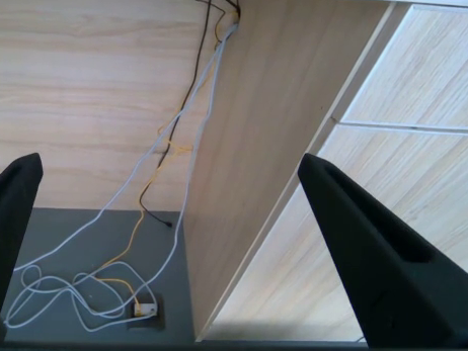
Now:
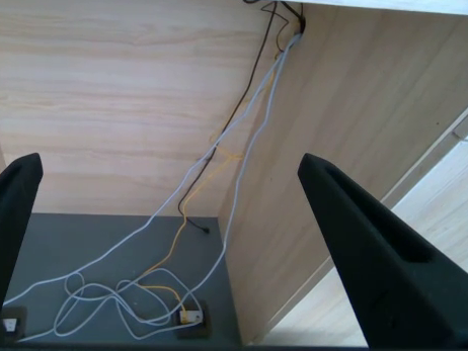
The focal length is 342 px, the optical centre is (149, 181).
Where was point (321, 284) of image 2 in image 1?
[246, 276]
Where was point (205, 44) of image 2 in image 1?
[146, 35]
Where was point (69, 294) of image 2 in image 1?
[24, 287]
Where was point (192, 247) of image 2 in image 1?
[153, 241]
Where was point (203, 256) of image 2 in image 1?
[163, 250]
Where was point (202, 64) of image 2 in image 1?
[145, 55]
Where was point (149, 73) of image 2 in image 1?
[94, 65]
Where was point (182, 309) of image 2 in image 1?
[136, 301]
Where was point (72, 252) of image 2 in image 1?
[32, 245]
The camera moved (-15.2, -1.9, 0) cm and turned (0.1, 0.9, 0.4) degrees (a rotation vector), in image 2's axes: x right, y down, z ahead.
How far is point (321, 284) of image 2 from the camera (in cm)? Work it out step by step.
In image 1: (246, 276)
Lens distortion: small
With the camera's turn undone = (246, 276) rotated by (-0.1, -0.9, -0.4) degrees = (241, 276)
Parallax in x = 241 - 321 = -80 px
Pixels from centre = 241 - 149 = 92 px
Depth = (focal length * move right - pixels from centre * move ahead) / parallax = (342 * (-15.2) - 92 * 0) / (-80) = (-5198.4 - 0) / (-80) = -5198.4 / (-80) = 65.0 cm
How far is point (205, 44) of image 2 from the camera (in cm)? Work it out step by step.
In image 1: (146, 35)
Lens distortion: small
With the camera's turn undone = (146, 35) rotated by (-0.1, -0.9, -0.4) degrees = (140, 36)
Parallax in x = 140 - 205 = -65 px
Pixels from centre = 140 - 149 = -9 px
Depth = (focal length * move right - pixels from centre * move ahead) / parallax = (342 * (-15.2) - (-9) * 0) / (-65) = (-5198.4 - 0) / (-65) = -5198.4 / (-65) = 80.0 cm
